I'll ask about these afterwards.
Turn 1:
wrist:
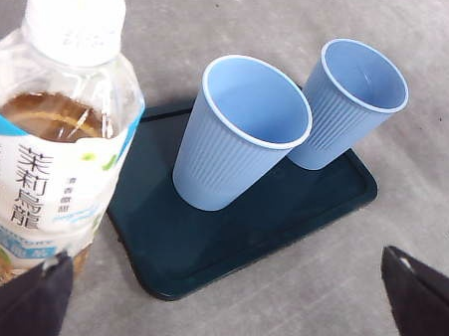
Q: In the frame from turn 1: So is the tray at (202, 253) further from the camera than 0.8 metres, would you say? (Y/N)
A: N.
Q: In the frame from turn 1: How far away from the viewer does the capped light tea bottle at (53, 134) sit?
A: Somewhere near 0.16 metres.
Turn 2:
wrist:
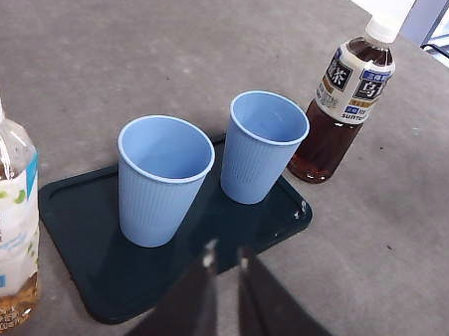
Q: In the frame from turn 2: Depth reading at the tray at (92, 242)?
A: 0.43 metres, roughly.
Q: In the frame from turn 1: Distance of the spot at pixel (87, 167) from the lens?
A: It's about 0.18 metres away.
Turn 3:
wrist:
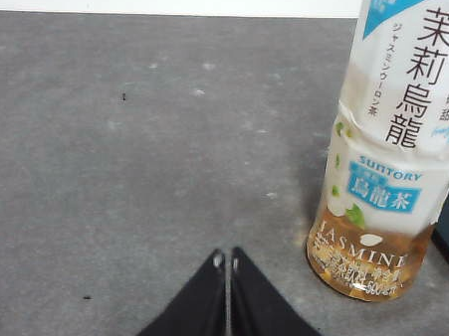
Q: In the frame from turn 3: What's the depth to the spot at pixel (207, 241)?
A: 0.29 metres, roughly.
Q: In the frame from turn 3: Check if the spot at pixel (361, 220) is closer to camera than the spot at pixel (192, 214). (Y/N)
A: Y.
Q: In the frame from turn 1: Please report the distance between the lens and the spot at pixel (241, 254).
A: About 0.36 metres.
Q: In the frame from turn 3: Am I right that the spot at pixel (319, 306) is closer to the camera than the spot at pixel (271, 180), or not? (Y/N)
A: Y.
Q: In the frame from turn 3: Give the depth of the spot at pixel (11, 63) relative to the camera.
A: About 0.50 metres from the camera.
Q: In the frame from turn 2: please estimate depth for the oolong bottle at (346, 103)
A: Its depth is about 0.46 metres.
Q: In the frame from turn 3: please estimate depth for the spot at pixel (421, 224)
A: I'd estimate 0.23 metres.
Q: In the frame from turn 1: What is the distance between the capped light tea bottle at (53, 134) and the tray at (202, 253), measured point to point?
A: Around 0.21 metres, point to point.
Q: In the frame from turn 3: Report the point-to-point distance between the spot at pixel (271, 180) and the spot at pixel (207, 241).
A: Best guess: 0.08 metres.
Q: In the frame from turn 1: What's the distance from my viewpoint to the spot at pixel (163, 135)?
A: Estimated at 0.40 metres.
